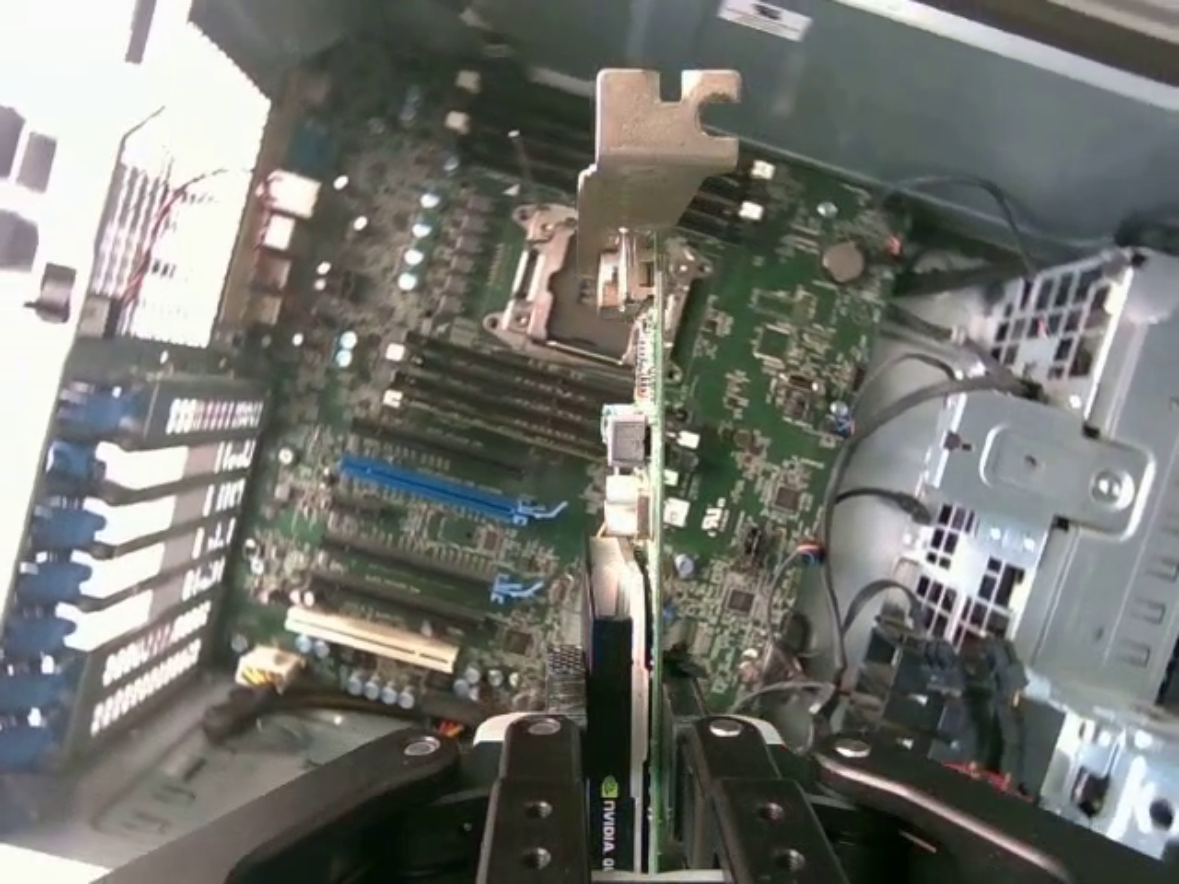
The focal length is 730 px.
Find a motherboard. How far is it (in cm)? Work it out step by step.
Pixel: (444, 360)
Opposite edges: (248, 344), (828, 469)
Apparent span = √((828 − 248)² + (469 − 344)²) = 593 px
Physical span ≈ 29.7 cm
Depth = focal length × physical span ÷ apparent span = 730 × 29.7 ÷ 593 = 36.6 cm
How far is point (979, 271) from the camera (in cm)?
38.1
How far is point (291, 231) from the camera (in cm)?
33.3
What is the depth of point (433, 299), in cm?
36.3
